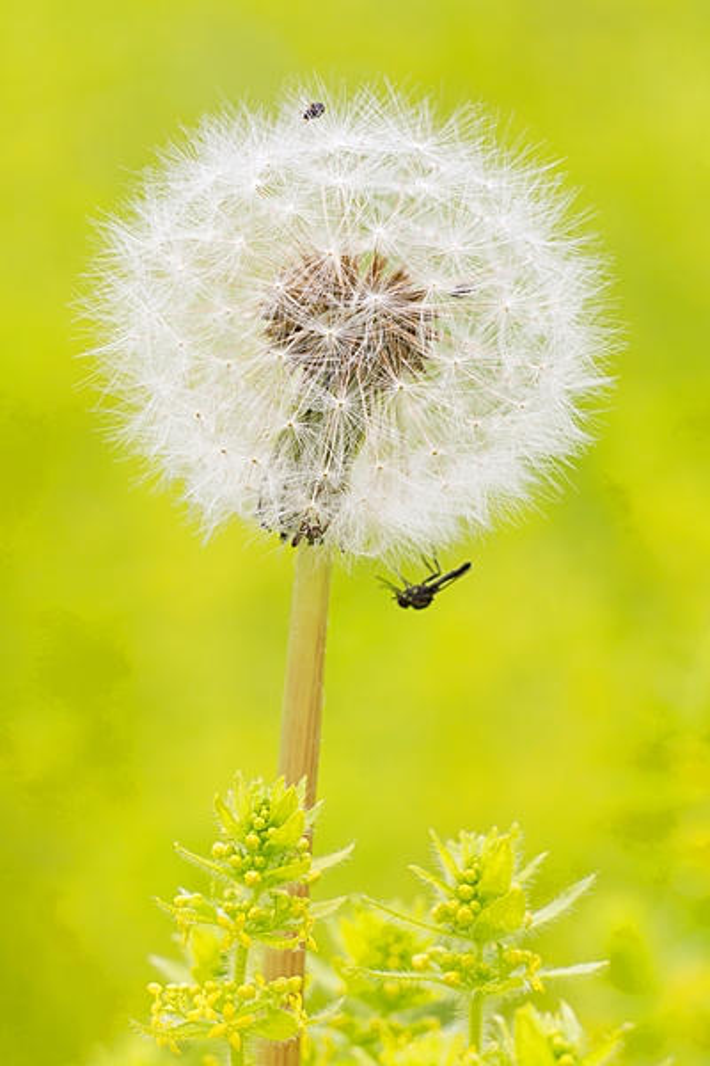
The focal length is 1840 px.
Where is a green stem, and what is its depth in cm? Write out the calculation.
Location: (300, 727)
Opposite edges: (279, 1065), (311, 546)
Size in the image = √((311 - 279)² + (1065 - 546)²) = 520 px
True size ≈ 4.0 cm
Distance = focal length · true size / size in the image = 1840 · 4.0 / 520 = 14.2 cm
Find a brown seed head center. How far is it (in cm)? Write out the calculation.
Location: (350, 322)
Opposite edges: (268, 299), (428, 343)
Size in the image = √((428 - 268)² + (343 - 299)²) = 166 px
True size ≈ 1.4 cm
Distance = focal length · true size / size in the image = 1840 · 1.4 / 166 = 15.5 cm
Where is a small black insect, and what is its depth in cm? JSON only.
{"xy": [425, 587], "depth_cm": 16.1}
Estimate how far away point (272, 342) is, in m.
0.16
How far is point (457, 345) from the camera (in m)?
0.16
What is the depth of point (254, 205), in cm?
17.0
